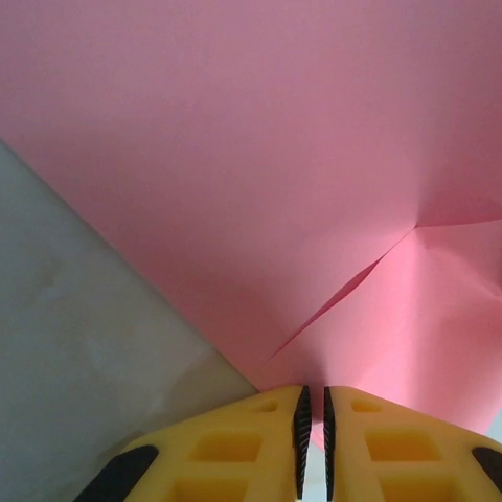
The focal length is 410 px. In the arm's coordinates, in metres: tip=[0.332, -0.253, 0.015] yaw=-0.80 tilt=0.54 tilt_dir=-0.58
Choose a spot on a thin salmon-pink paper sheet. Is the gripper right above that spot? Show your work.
Thin salmon-pink paper sheet: at (331, 175)
Where the gripper would land: (314, 404)
Gap right in the image ≈ 0.001 m
Gap up in the image ≈ 0.052 m
Image right, in the arm's axes = (cos(yaw), sin(yaw)) = (cos(-0.80), sin(-0.80)) = (0.697, -0.717)
Image up, in the arm's axes = (-sin(yaw), cos(yaw)) = (0.717, 0.697)
Move = gap right × image right + gap up × image up = 0.001 × (0.697, -0.717) + 0.052 × (0.717, 0.697) = (0.038, 0.036) m
Goal = tip + move = (0.332, -0.253) + (0.038, 0.036) = (0.370, -0.217) m
Length of the move = √(0.038² + 0.036²) = 0.052 m
Lined up (within 0.02 m)? 0.052 ≥ 0.02, so no
